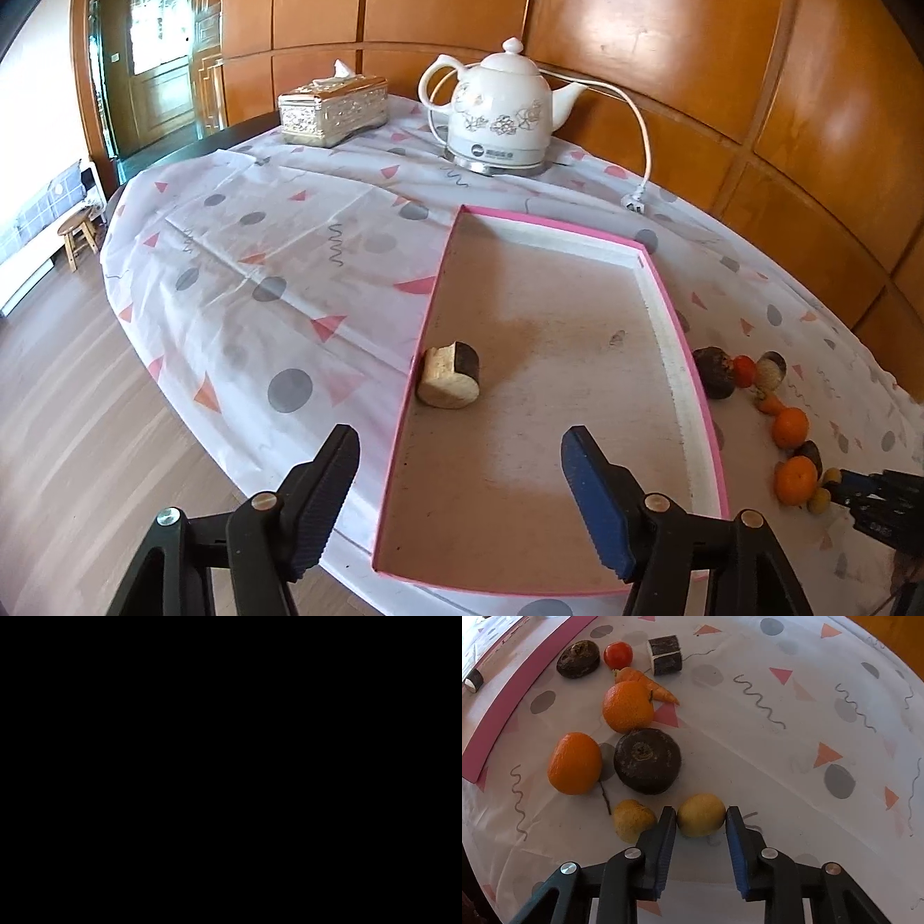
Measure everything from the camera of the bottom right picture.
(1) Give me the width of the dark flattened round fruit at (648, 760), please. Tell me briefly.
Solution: I'd estimate 0.043 m.
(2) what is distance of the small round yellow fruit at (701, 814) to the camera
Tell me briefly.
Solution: Depth: 0.111 m.
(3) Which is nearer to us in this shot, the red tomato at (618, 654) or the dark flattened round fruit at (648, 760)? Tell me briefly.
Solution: That's the dark flattened round fruit.
